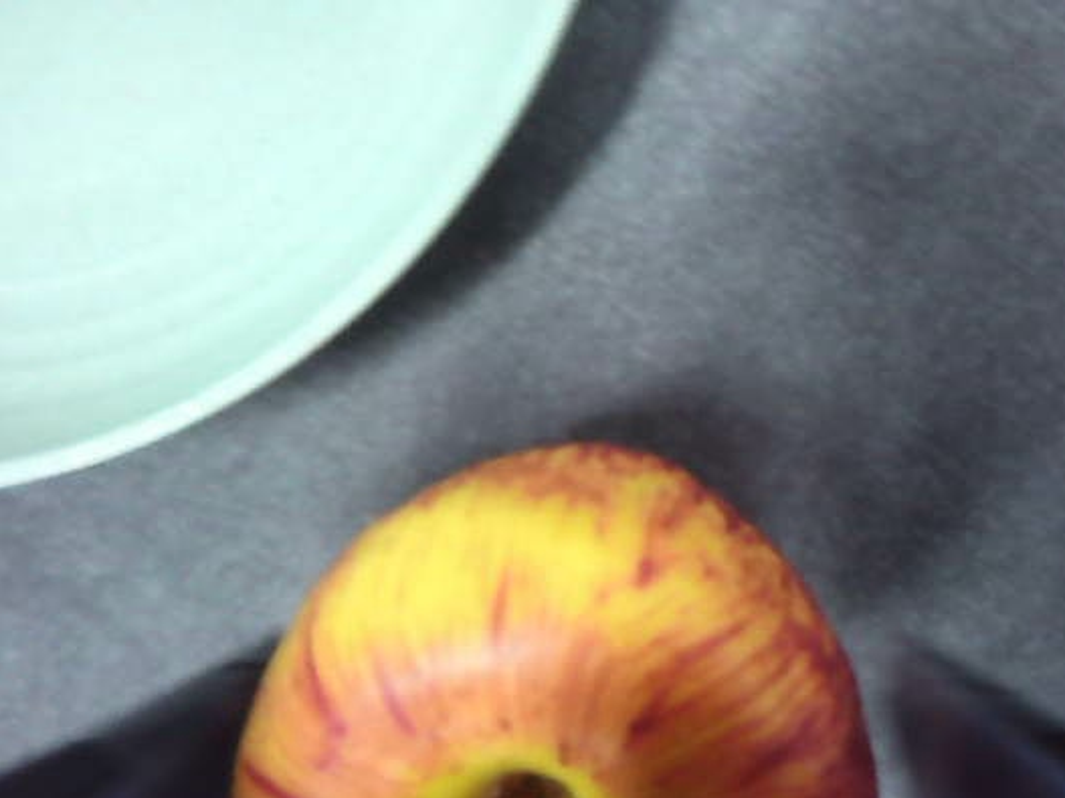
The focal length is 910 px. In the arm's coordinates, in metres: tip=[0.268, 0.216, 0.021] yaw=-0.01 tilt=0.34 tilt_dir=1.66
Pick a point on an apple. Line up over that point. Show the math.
Apple: pixel (560, 669)
Going straight down, the gripper lands at: (593, 658)
Gap right in the picture ≈ -0.002 m
Gap up in the picture ≈ 0.011 m
Picture right, in the arm's axes = (cos(yaw), sin(yaw)) = (cos(-0.01), sin(-0.01)) = (1.000, -0.010)
Picture up, in the arm's axes = (-sin(yaw), cos(yaw)) = (0.010, 1.000)
Move = gap right · picture right + gap up · picture up = -0.002 · (1.000, -0.010) + 0.011 · (0.010, 1.000) = (-0.002, 0.011) m
Goal = tip + move = (0.268, 0.216) + (-0.002, 0.011) = (0.266, 0.227) m
Distance to move = √((-0.002)² + 0.011²) = 0.011 m
Lined up to begin with (within 0.02 m)? 0.011 < 0.02, so yes
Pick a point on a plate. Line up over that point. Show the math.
Plate: pixel (154, 201)
Going straight down, the gripper lands at: (593, 658)
Gap right in the picture ≈ -0.069 m
Gap up in the picture ≈ 0.068 m
Picture right, in the arm's axes = (cos(yaw), sin(yaw)) = (cos(-0.01), sin(-0.01)) = (1.000, -0.010)
Picture up, in the arm's axes = (-sin(yaw), cos(yaw)) = (0.010, 1.000)
Move = gap right · picture right + gap up · picture up = -0.069 · (1.000, -0.010) + 0.068 · (0.010, 1.000) = (-0.068, 0.069) m
Goal = tip + move = (0.268, 0.216) + (-0.068, 0.069) = (0.200, 0.285) m
Distance to move = √((-0.068)² + 0.069²) = 0.097 m
Lined up to begin with (within 0.02 m)? 0.097 ≥ 0.02, so no
